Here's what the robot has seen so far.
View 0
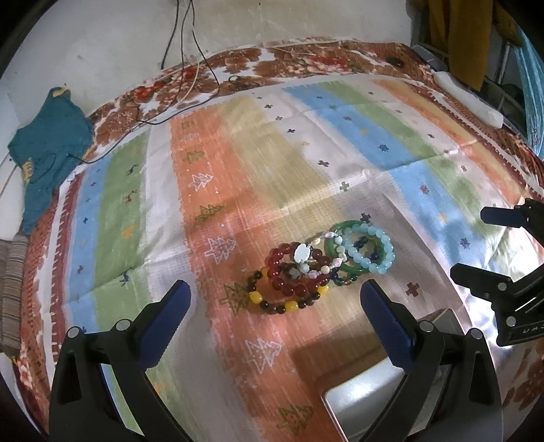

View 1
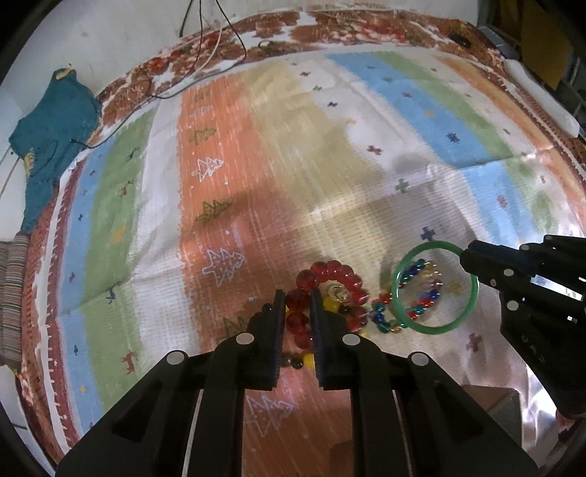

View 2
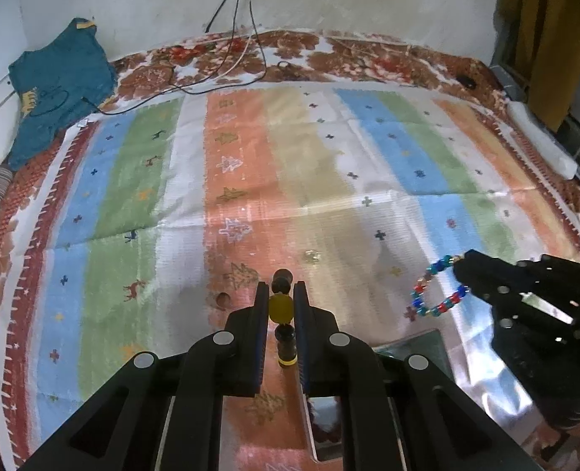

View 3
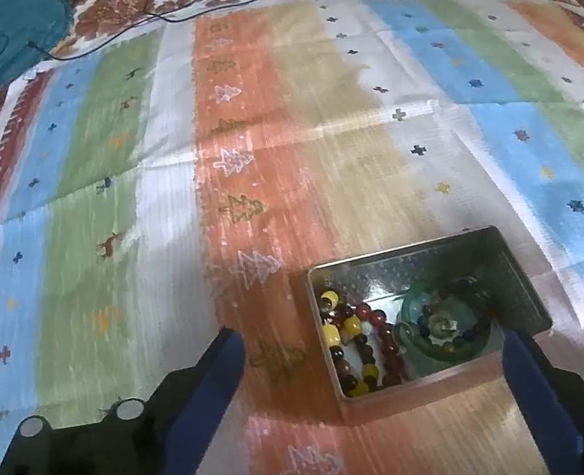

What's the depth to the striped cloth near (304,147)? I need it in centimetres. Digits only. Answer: 39.9
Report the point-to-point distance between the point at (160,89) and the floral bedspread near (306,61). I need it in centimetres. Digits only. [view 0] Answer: 53.5
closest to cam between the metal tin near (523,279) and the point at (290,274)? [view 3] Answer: metal tin near (523,279)
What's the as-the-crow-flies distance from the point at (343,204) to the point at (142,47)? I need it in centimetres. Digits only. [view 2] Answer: 93.4
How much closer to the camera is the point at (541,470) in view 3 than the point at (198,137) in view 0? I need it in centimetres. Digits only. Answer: 20.1
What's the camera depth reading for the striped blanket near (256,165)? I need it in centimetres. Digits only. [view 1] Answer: 24.2
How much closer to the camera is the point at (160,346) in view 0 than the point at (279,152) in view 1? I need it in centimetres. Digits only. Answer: 17.6
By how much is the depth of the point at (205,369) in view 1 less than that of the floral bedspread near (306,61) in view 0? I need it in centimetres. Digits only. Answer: 52.9
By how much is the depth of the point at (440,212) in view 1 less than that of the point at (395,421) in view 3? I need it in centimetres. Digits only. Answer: 4.0
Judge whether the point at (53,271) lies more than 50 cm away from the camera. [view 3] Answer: no
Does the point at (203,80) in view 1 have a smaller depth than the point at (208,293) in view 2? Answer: no
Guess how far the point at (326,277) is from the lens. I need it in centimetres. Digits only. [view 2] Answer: 30.2
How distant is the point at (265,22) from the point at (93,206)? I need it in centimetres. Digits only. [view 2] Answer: 82.2
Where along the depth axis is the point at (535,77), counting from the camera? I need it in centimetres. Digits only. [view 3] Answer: 46.1
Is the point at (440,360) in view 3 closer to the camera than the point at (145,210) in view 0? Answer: yes
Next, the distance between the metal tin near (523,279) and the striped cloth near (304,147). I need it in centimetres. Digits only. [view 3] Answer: 25.9
